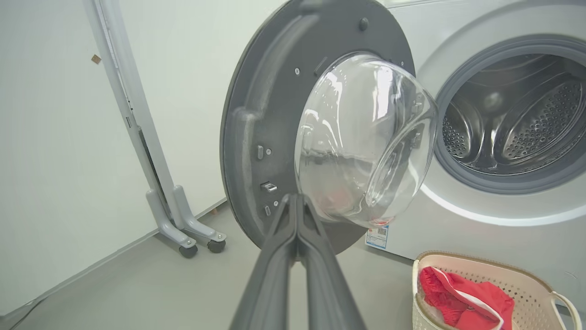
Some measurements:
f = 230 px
How much distance separates the camera from the point at (x=56, y=52)? Tell me briefly.
=> That's 567 mm.
I need the actual distance from the point at (x=314, y=52) to the point at (x=165, y=75), not the on-screen one. Tell me briefly.
=> ~724 mm
Work out how far the point at (x=515, y=265) is from the camera's viewpoint. Tell me briefly.
=> It's about 505 mm away.
Range to the point at (x=260, y=197)? Tell me briefly.
=> 278 mm or so.
